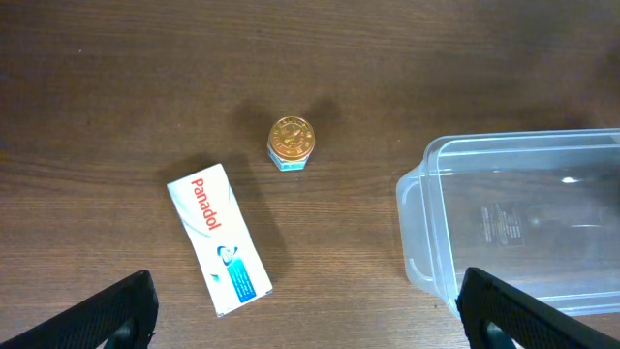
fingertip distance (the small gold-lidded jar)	190 mm
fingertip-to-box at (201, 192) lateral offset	96 mm to the left
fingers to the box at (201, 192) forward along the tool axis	169 mm
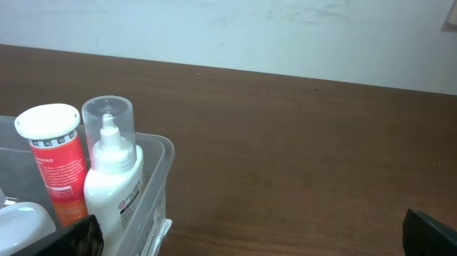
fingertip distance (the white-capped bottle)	129 mm
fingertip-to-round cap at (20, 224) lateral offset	112 mm to the left
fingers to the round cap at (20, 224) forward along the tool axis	39 mm
